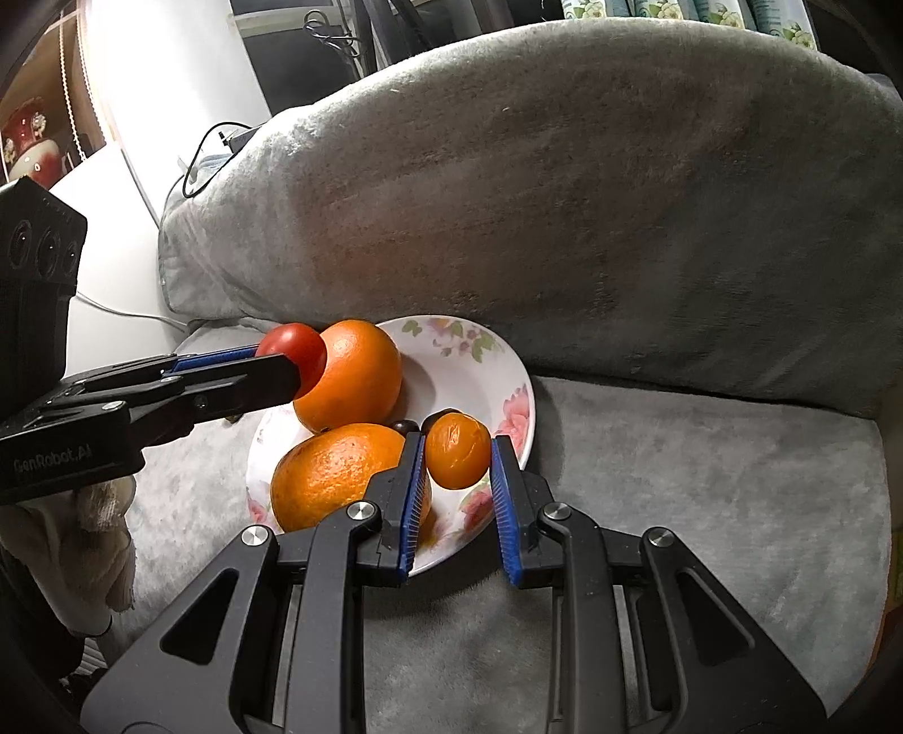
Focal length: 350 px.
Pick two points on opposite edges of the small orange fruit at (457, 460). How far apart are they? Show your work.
Real span ≈ 2.7 cm
Endpoints: (457, 413), (457, 489)
Span in the image = 489 - 413 = 76 px
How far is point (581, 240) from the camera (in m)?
0.150
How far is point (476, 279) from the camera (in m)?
0.195
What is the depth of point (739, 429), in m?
0.139
